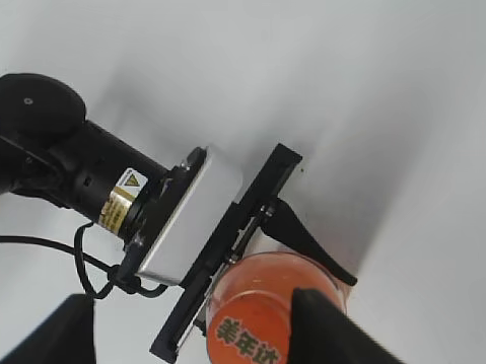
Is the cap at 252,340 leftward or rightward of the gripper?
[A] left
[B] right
B
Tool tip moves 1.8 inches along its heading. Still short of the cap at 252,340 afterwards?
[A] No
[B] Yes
B
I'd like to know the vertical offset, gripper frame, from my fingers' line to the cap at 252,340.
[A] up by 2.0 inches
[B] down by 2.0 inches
B
